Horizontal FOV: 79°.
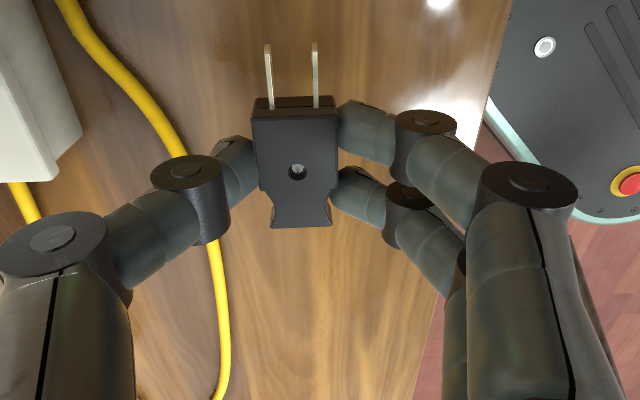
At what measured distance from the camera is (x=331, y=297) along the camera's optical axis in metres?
0.243

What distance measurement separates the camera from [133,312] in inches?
9.65

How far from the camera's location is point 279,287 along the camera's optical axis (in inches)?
9.30

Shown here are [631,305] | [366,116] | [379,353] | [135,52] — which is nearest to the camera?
[366,116]

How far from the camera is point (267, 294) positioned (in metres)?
0.240

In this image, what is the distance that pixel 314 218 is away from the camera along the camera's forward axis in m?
0.132

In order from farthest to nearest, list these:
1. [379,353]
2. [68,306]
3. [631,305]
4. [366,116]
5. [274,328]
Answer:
[631,305] → [379,353] → [274,328] → [366,116] → [68,306]

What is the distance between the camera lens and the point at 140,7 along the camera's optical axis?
146 mm

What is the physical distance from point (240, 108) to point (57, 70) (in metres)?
0.073

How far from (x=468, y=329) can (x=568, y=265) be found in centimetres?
1.9

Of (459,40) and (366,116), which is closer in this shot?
(366,116)

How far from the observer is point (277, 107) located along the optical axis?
0.114 metres

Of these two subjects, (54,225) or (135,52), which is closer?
(54,225)

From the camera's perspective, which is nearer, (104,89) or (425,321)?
(104,89)

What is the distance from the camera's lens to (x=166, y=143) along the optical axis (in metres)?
0.172

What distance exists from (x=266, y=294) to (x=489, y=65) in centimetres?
17.2

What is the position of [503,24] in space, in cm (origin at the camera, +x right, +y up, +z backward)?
(7.2, 6.9, -15.4)

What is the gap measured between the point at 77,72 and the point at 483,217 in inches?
6.51

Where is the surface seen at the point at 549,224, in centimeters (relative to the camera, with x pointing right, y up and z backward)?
(4.0, -0.4, -6.8)

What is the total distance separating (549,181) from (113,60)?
0.155 m

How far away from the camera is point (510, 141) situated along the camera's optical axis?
0.468 m

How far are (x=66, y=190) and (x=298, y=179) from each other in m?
0.138

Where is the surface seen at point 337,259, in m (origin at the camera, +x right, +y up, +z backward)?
(0.010, -0.034, -0.224)
